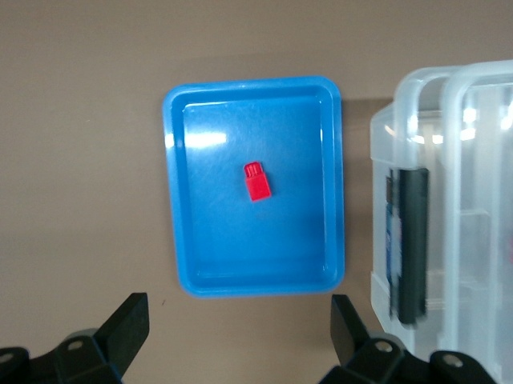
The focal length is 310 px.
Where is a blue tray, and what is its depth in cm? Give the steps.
Pixel: (276, 244)
Opposite edges: (250, 81), (262, 294)
Size in pixels = sqrt((262 - 250)**2 + (294 - 81)**2) = 213 px
Real size ~ 33.2 cm
Distance from the camera = focal length * real size / size in pixels = 310 * 33.2 / 213 = 48.3 cm
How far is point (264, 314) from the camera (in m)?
0.53
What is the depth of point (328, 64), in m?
0.48
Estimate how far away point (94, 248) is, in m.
0.52
